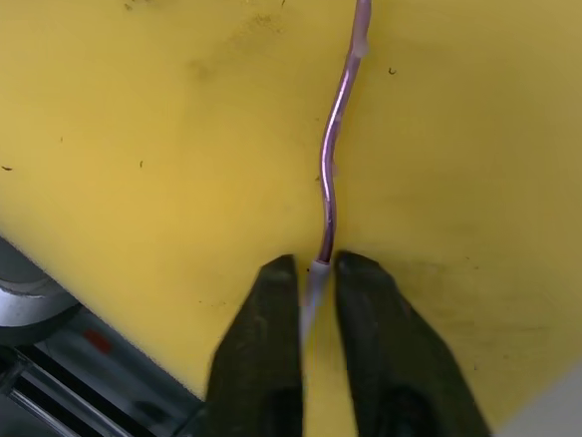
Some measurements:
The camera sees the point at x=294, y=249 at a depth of 10.1 cm.
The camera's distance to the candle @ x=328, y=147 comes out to 9.4 cm.
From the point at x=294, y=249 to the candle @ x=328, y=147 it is 2.7 cm.
